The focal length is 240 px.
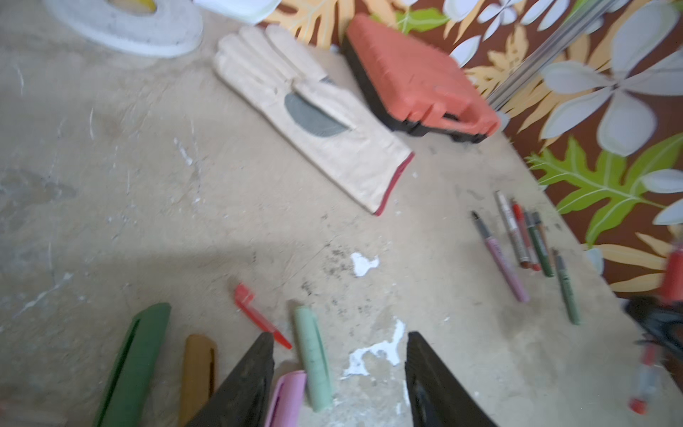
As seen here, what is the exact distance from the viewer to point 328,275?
198mm

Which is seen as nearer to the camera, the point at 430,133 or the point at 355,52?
the point at 355,52

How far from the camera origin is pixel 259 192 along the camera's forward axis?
205mm

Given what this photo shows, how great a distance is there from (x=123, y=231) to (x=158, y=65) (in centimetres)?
15.6

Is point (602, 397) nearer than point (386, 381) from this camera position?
No

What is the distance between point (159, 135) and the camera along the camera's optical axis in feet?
0.62

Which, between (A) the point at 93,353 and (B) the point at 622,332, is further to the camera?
(B) the point at 622,332

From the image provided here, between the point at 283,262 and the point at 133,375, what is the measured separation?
9.7 cm

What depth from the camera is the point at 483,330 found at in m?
0.25

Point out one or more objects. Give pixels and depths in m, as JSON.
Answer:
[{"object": "pink cap", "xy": [288, 395], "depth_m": 0.140}]

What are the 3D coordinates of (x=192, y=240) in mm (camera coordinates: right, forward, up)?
(-101, 164, -19)

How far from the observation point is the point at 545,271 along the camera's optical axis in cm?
36.4

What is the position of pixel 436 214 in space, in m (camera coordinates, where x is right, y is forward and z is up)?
(0.124, 0.308, -0.004)

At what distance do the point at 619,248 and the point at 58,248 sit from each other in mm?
820

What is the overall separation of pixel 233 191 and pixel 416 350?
170 mm

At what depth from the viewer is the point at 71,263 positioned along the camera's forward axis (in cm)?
13.1

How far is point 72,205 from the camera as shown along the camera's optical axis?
0.14m

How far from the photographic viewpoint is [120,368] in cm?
11.7
